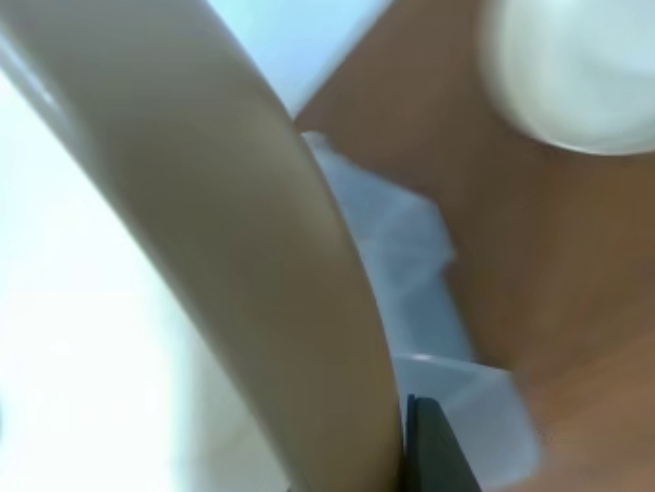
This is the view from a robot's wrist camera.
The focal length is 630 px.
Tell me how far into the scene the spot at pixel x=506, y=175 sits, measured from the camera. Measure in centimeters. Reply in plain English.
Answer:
The distance from the camera to the spot at pixel x=506, y=175 is 47 cm.
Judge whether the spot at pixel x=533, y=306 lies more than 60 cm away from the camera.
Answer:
no
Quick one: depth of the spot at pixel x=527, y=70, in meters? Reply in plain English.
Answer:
From the viewpoint of this photo, the spot at pixel x=527, y=70 is 0.42 m away.
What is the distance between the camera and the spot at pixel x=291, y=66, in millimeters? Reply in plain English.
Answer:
From where the picture was taken, the spot at pixel x=291, y=66 is about 674 mm away.
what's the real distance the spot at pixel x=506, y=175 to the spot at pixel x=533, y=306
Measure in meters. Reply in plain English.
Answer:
A straight line from the spot at pixel x=506, y=175 to the spot at pixel x=533, y=306 would be 0.10 m long.
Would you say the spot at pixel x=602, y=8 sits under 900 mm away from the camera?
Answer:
yes
